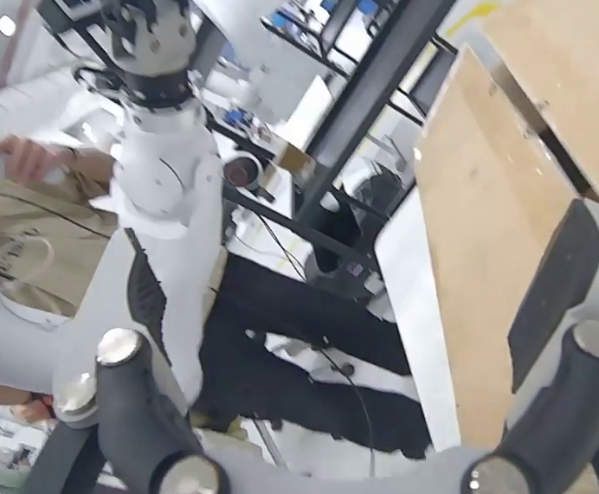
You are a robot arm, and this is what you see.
The spot at column 374, row 176 is how far from the camera? Measure in inches. No need to be exact. Digits only.
69
The spot at column 577, row 310 is how far from the camera? Measure in inches. No need to be exact. Digits only.
3
The spot at column 556, row 278 is how far from the camera? Measure in inches. No need to be exact. Digits only.
3
The spot at column 50, row 266 is how far from the camera? Measure in inches. No need to be exact. Digits only.
35
The spot at column 271, row 359 is how far from the camera? Measure in inches. No need to be exact. Digits only.
42
